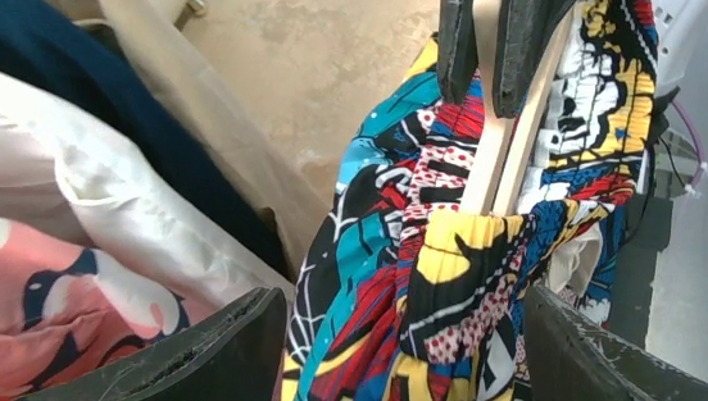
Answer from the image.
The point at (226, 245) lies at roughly 33 cm from the camera.
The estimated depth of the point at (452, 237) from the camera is 14 cm.
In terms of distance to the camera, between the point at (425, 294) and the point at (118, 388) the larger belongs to the point at (425, 294).
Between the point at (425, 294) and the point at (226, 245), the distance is 21 cm.
